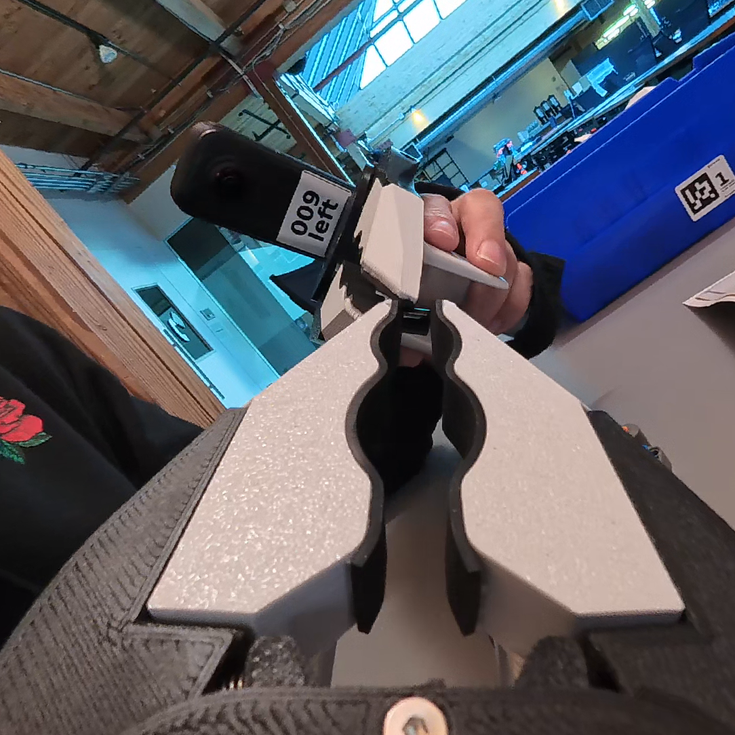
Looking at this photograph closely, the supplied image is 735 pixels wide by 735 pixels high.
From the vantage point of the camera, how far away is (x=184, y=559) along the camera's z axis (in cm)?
7.2

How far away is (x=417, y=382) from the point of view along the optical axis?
340 mm

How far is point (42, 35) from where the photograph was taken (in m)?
3.84

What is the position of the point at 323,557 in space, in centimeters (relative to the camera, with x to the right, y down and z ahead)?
(-0.5, 2.4, 7.1)

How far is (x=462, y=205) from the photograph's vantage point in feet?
0.76

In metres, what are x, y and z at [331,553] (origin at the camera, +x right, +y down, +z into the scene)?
(-0.004, 0.024, 0.071)

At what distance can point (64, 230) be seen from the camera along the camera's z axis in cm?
100.7

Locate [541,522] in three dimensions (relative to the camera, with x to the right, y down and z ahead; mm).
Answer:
(24, 21, 73)

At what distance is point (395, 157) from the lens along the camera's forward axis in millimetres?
217

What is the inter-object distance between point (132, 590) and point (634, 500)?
0.07 meters

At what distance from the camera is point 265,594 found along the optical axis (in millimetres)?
67

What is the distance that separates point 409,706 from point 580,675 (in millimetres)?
19

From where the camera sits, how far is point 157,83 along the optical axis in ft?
16.84

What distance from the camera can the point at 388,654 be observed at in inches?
9.27
